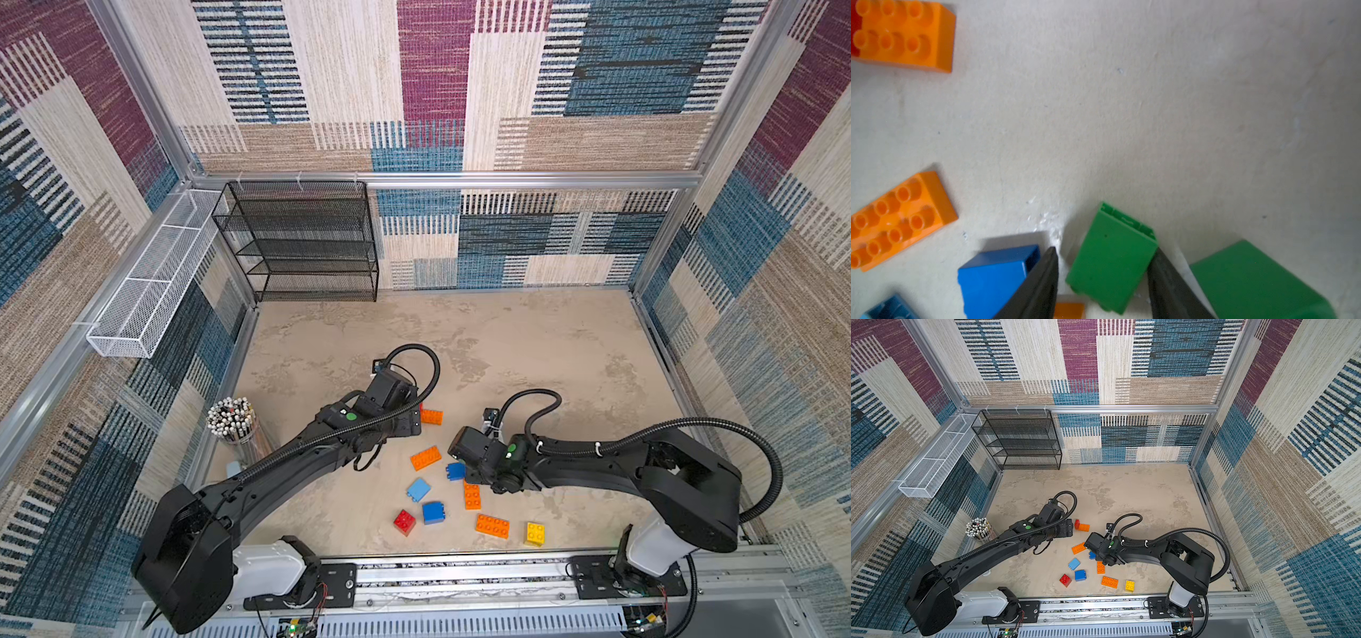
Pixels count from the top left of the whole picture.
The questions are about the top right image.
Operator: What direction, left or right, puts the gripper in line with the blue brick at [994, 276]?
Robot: The blue brick at [994, 276]? left.
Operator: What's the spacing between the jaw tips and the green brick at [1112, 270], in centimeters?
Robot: Something like 1.1 cm.
